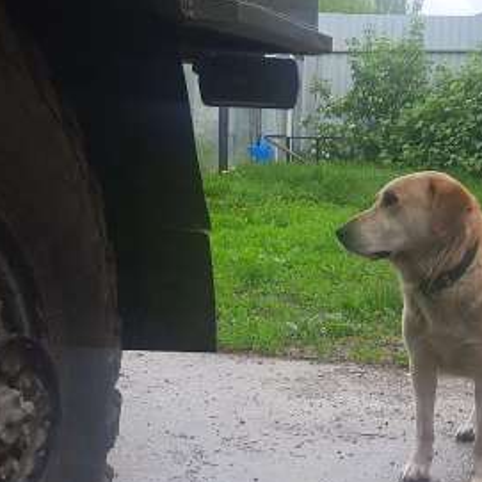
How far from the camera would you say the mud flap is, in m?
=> 2.51 m
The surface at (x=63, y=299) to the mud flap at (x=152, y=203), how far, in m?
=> 0.30 m
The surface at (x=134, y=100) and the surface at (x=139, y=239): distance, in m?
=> 0.28 m
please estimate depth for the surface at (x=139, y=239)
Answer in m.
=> 2.55 m
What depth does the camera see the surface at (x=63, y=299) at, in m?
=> 2.32 m
